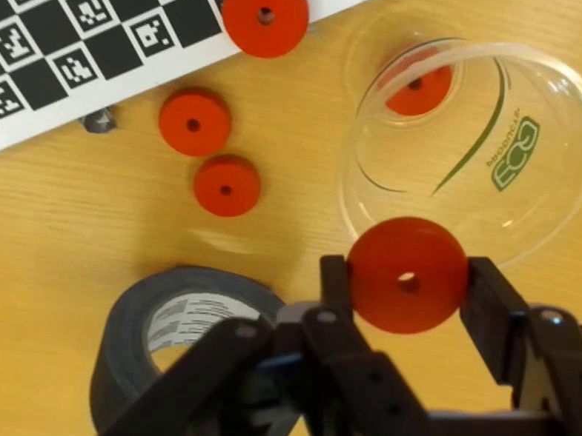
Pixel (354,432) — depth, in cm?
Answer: 8.6
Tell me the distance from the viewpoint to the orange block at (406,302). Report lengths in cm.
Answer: 16.4
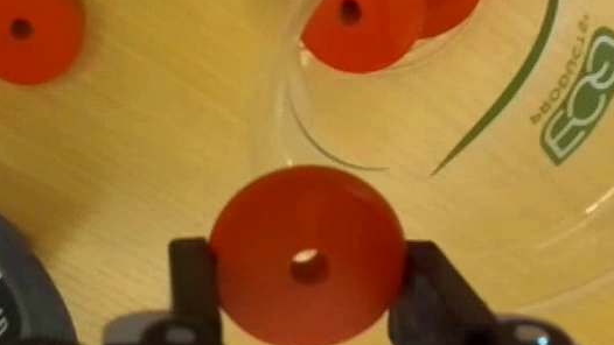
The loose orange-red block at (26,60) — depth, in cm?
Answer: 25.6
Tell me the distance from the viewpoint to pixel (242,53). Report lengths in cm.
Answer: 27.5
